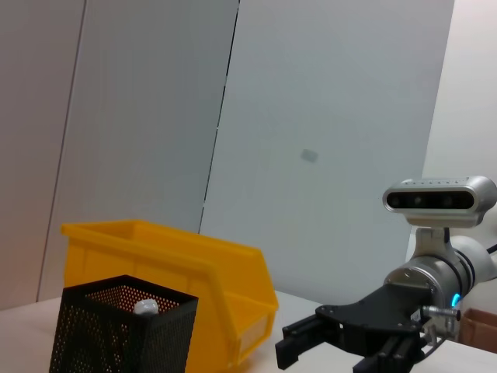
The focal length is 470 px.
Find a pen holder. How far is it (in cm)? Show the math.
Position in the image: (101, 337)
Edges: (57, 324), (192, 324)
Size in pixels = 192 - 57 = 135 px
Real size: about 9.6 cm
Distance from the camera = focal length * real size / size in pixels = 470 * 9.6 / 135 = 33.4 cm
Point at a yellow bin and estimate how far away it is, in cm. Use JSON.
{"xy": [221, 342], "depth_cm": 45.0}
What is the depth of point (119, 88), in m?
0.678
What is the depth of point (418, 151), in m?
0.848
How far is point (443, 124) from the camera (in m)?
2.645
